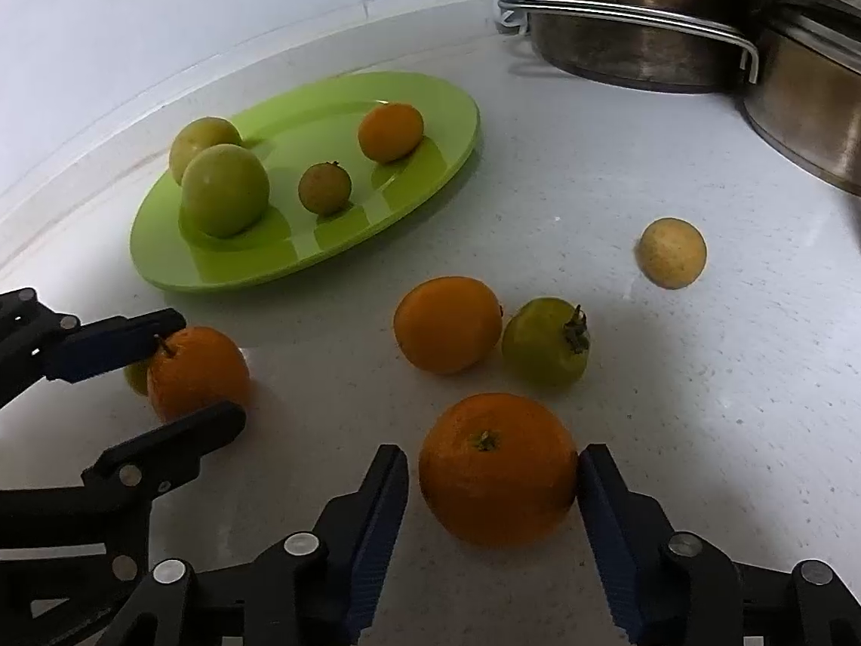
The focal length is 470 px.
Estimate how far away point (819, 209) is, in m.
0.209
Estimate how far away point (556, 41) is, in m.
0.308
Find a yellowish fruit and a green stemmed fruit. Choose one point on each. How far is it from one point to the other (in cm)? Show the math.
Yellowish fruit: at (670, 251), depth ≈ 16.3 cm
Green stemmed fruit: at (544, 343), depth ≈ 14.0 cm
Gap across the image ≈ 6.1 cm
Depth gap = 16.3 - 14.0 = 2.3 cm
Total distance = sqrt(gap across the image^2 + depth gap^2) = sqrt(6.1^2 + 2.3^2) = 6.5 cm
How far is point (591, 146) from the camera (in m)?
0.250
